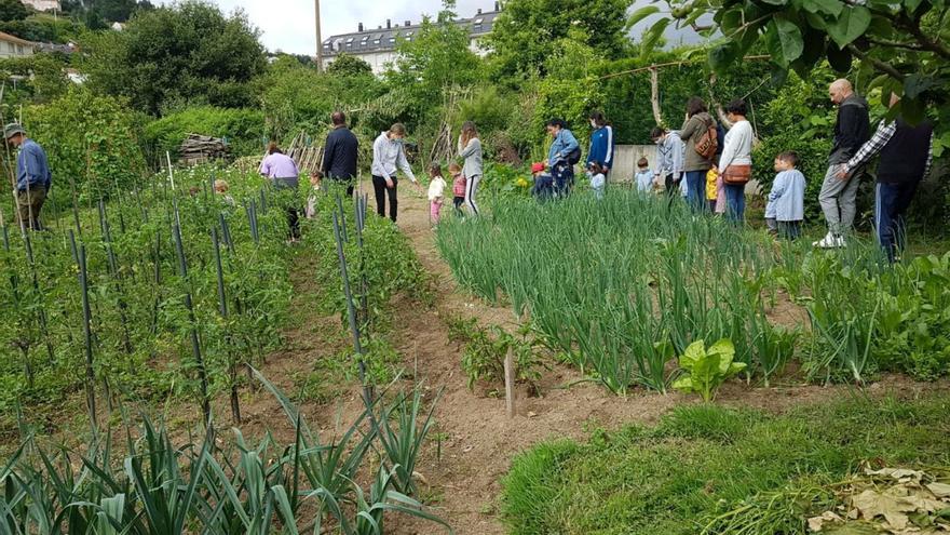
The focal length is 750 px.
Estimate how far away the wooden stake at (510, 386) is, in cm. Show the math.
Opposite edges: (508, 348), (511, 417)
Physical span ~ 30.1 cm
Span in pixels = sqrt((511 - 508)**2 + (417 - 348)**2) = 69 px
Distance = focal length * physical span / span in pixels = 750 * 30.1 / 69 = 327.2 cm
